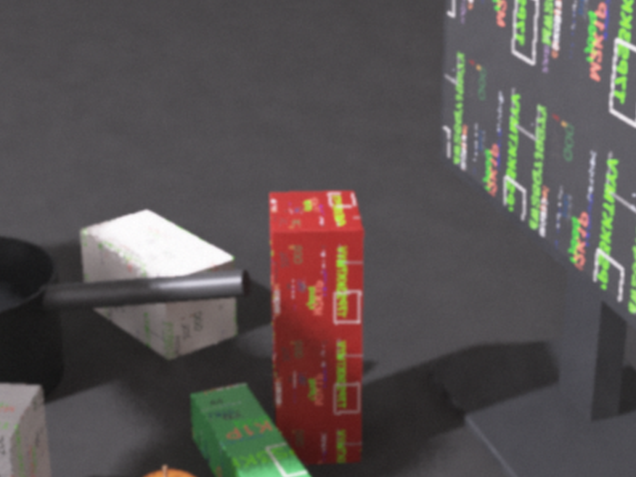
measured distance point (362, 175) to the pot at (5, 334): 24.4 inches
the pot at (5, 334) range from camera: 40.9 inches
distance from point (15, 331) to point (32, 248): 4.8 inches
depth reading for point (294, 249): 36.4 inches
line length point (527, 344) to point (98, 278): 15.6 inches
point (98, 278) z-depth: 47.8 inches
point (32, 248) distance from viewpoint: 45.1 inches
point (384, 436) depth: 40.7 inches
